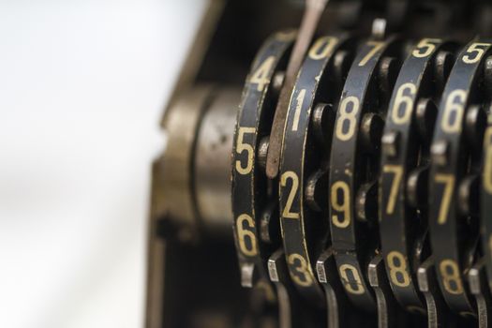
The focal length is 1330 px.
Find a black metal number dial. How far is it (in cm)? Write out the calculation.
Position in the image: (360, 165)
Edges: (350, 300), (371, 39)
Size in the image = √((371 − 350)² + (300 − 39)²) = 262 px
Real size ≈ 3.2 cm
Distance from the camera = focal length × real size / size in the image = 1330 × 3.2 / 262 = 16.2 cm
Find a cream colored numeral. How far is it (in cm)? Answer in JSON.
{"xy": [445, 196], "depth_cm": 15.4}
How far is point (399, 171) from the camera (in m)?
0.157
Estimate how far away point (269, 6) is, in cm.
21.1
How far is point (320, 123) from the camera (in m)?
0.163
